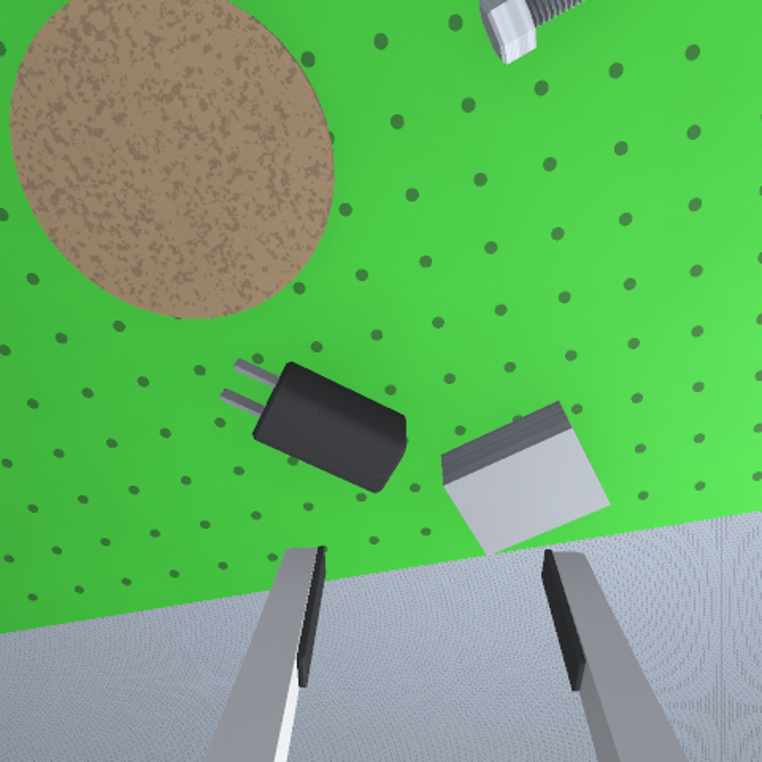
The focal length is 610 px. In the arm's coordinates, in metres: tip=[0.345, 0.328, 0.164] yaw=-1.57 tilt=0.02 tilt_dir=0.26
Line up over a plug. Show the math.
Plug: pixel (324, 424)
Spot straight below the gripper: (424, 358)
Offset right in the picture ≈ -0.033 m
Offset up in the picture ≈ -0.013 m
Picture right, in the arm's axes = (cos(yaw), sin(yaw)) = (cos(-1.57), sin(-1.57)) = (0.001, -1.000)
Picture up, in the arm's axes = (-sin(yaw), cos(yaw)) = (1.000, 0.001)
Move = offset right × picture right + offset up × picture up = -0.033 × (0.001, -1.000) + (-0.013) × (1.000, 0.001) = (-0.013, 0.033) m
Goal = tip + move = (0.345, 0.328) + (-0.013, 0.033) = (0.332, 0.361) m
Length of the move = √((-0.013)² + 0.033²) = 0.035 m
Lined up already (within 0.02 m)? 0.035 ≥ 0.02, so no
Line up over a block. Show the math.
Block: pixel (523, 480)
Spot straight below the gripper: (424, 358)
Offset right in the picture ≈ 0.035 m
Offset up in the picture ≈ -0.037 m
Picture right, in the arm's axes = (cos(yaw), sin(yaw)) = (cos(-1.57), sin(-1.57)) = (0.001, -1.000)
Picture up, in the arm's axes = (-sin(yaw), cos(yaw)) = (1.000, 0.001)
Move = offset right × picture right + offset up × picture up = 0.035 × (0.001, -1.000) + (-0.037) × (1.000, 0.001) = (-0.037, -0.035) m
Goal = tip + move = (0.345, 0.328) + (-0.037, -0.035) = (0.308, 0.293) m
Length of the move = √((-0.037)² + (-0.035)²) = 0.051 m
Lined up already (within 0.02 m)? 0.051 ≥ 0.02, so no
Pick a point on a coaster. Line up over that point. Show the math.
Coaster: pixel (172, 153)
Spot straight below the gripper: (424, 358)
Offset right in the picture ≈ -0.078 m
Offset up in the picture ≈ 0.067 m
Picture right, in the arm's axes = (cos(yaw), sin(yaw)) = (cos(-1.57), sin(-1.57)) = (0.001, -1.000)
Picture up, in the arm's axes = (-sin(yaw), cos(yaw)) = (1.000, 0.001)
Move = offset right × picture right + offset up × picture up = -0.078 × (0.001, -1.000) + 0.067 × (1.000, 0.001) = (0.067, 0.078) m
Goal = tip + move = (0.345, 0.328) + (0.067, 0.078) = (0.412, 0.406) m
Length of the move = √(0.067² + 0.078²) = 0.103 m
Lined up already (within 0.02 m)? 0.103 ≥ 0.02, so no
